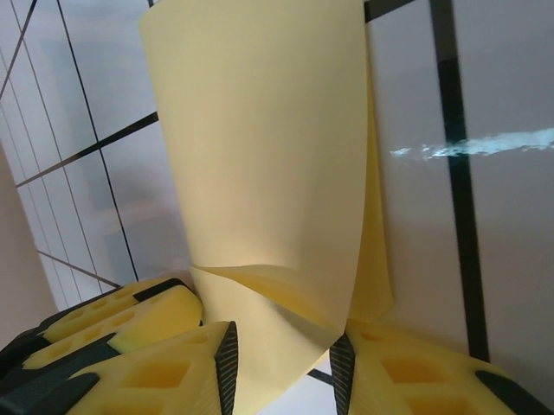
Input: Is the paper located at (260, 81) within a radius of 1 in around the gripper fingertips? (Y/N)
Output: N
